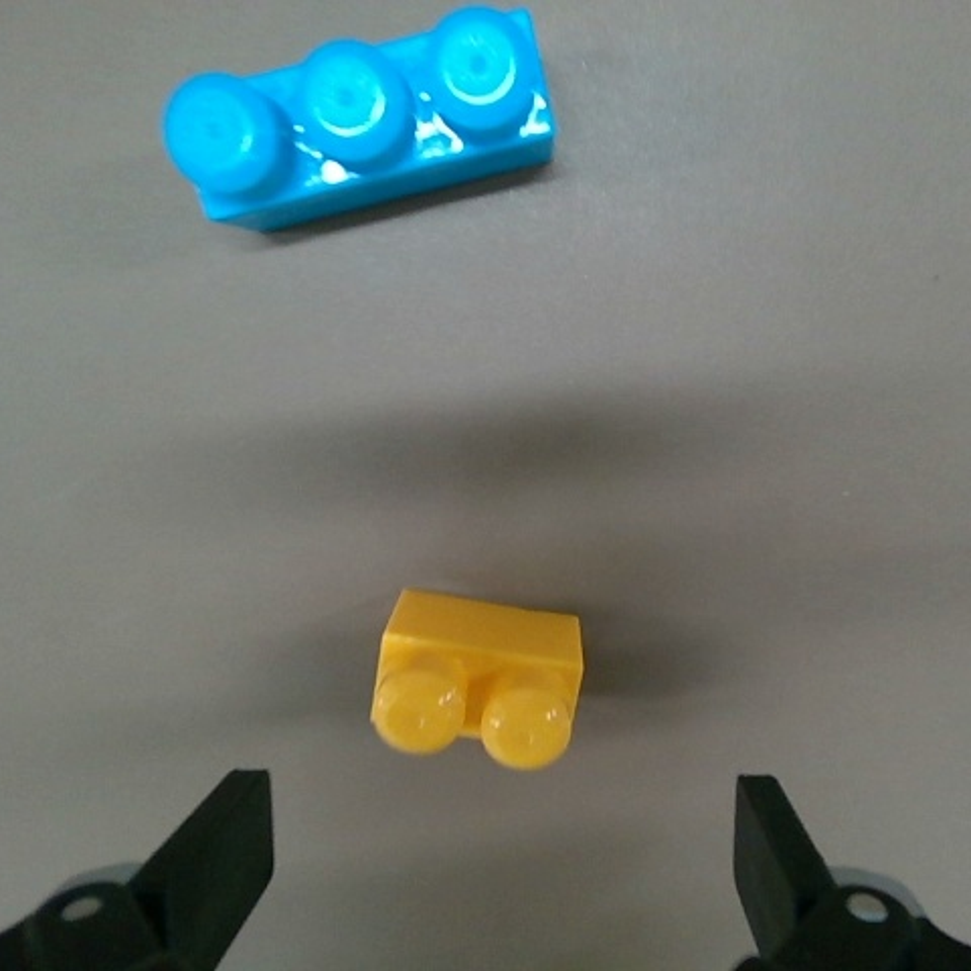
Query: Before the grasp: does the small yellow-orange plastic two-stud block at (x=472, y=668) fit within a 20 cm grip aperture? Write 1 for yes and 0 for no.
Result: 1
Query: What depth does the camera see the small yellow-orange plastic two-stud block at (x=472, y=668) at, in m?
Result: Somewhere near 0.240 m.
